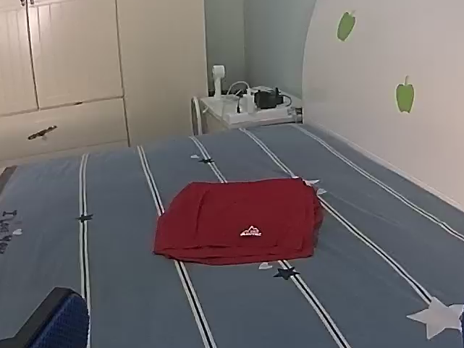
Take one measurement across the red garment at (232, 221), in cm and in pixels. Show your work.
Actual span ≈ 34.3 cm
Opposite edges: (156, 226), (321, 217)
Apparent span = sqrt((321 - 156)^2 + (226 - 217)^2) = 165 px
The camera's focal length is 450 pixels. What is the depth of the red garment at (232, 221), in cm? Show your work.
Distance = focal length * actual span / apparent span = 450 * 34.3 / 165 = 93.5 cm
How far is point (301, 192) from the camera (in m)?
1.02
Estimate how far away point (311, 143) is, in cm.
134.9
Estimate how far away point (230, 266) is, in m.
0.77
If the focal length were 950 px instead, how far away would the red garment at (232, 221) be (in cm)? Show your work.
Distance = focal length * actual span / apparent span = 950 * 34.3 / 165 = 197.5 cm
